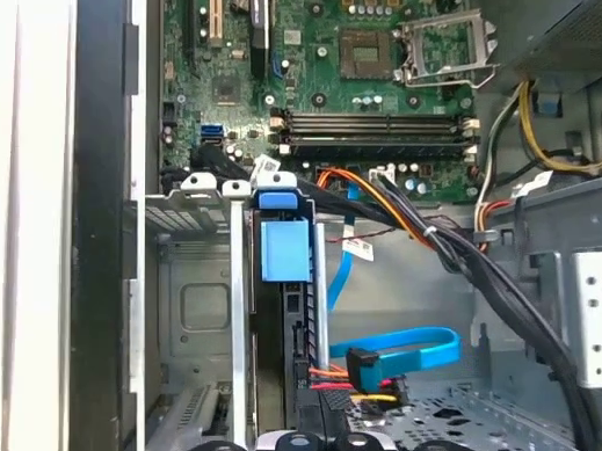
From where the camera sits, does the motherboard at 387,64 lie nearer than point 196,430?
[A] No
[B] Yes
A
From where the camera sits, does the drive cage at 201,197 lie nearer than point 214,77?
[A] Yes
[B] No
A
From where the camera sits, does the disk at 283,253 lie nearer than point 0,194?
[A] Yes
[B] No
A
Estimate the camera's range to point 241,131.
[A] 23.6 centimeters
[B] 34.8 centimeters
B
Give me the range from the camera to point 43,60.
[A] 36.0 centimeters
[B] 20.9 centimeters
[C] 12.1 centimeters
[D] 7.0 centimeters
A
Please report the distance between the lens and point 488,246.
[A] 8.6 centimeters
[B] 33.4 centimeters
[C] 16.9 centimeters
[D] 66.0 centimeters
B
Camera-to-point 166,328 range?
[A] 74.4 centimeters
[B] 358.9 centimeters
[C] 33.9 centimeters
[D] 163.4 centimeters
C
